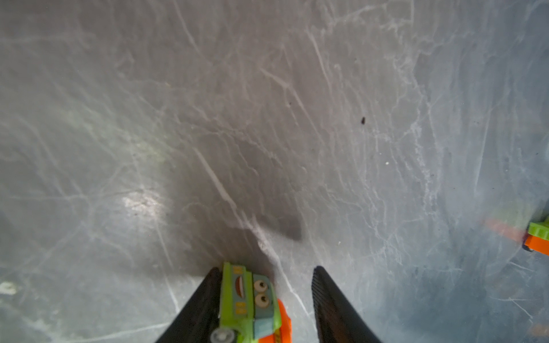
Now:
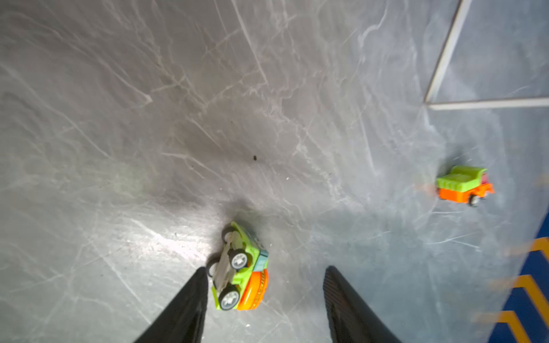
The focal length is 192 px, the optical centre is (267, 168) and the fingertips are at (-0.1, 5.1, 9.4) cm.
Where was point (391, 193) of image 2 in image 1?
[481, 223]
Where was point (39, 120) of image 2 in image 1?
out of view
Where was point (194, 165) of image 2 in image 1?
[292, 102]
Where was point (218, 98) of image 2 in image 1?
[351, 18]
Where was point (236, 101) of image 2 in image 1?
[370, 32]
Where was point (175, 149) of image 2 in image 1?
[278, 70]
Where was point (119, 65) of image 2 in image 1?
out of view
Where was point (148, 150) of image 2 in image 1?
[246, 57]
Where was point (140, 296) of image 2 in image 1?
[172, 259]
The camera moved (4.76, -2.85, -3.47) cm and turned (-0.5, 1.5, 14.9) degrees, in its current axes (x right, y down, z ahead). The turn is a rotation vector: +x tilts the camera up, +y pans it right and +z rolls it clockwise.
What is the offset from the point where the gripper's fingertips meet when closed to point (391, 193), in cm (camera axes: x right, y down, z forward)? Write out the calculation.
Match in image 1: (481, 223)
Lens distortion: small
With the camera's turn undone = (481, 223) rotated by (0.5, -1.5, -14.9) degrees = (476, 165)
Parallax in x = 476 - 391 = 85 px
Pixels from centre = 476 - 267 = 209 px
Depth = (focal length * move right - pixels from centre * move ahead) / parallax = (192 * 4.76 - 209 * (-3.47)) / 85 = (913.92 - (-725.23)) / 85 = 1639.15 / 85 = 19.3 cm
Right of the camera: about 12.5 cm
Down from the camera: about 2.3 cm
From the fingertips = (right, down, depth) - fingertips = (12.5, 2.3, 19.3) - (-0.1, 5.1, 9.4) = (12.6, -2.8, 9.9) cm
Would the fingertips close on that exact spot? no
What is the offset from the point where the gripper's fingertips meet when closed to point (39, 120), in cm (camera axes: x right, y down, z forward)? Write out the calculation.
Match in image 1: out of view, so can't triangulate
Depth by eye: about 9.2 cm
Right of the camera: about -10.9 cm
Down from the camera: about -2.1 cm
From the fingertips = (right, down, depth) - fingertips = (-10.9, -2.1, 9.2) - (-0.1, 5.1, 9.4) = (-10.8, -7.2, -0.2) cm
Would the fingertips close on that exact spot? no
